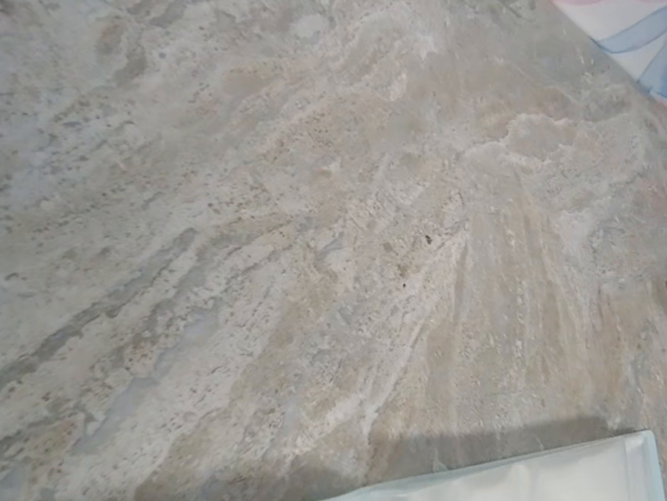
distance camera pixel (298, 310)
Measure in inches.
The depth is 9 inches.
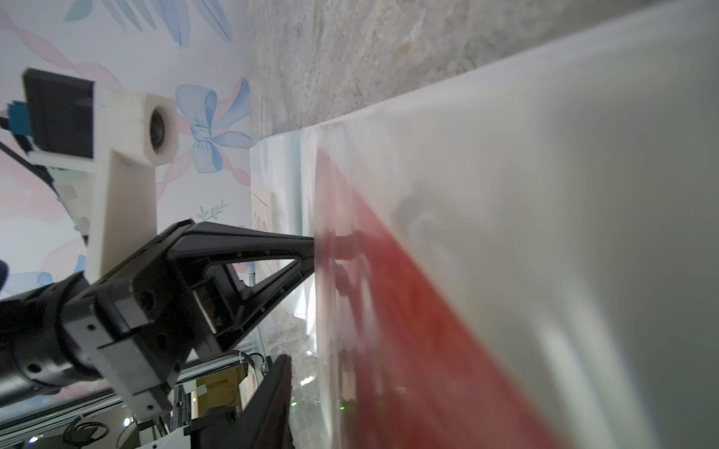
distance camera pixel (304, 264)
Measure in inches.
The depth is 6 inches.
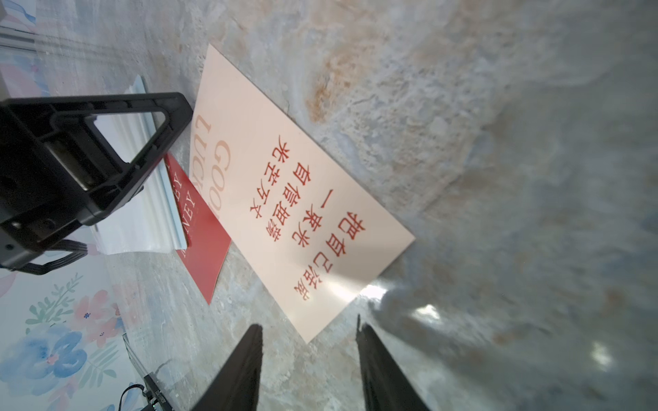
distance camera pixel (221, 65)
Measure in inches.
The depth is 5 inches.
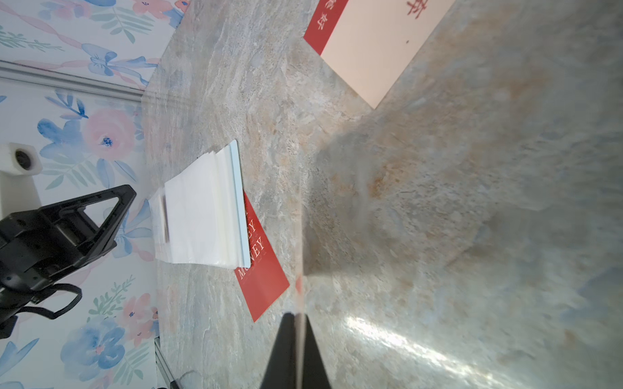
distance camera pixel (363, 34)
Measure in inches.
The depth is 6 inches.
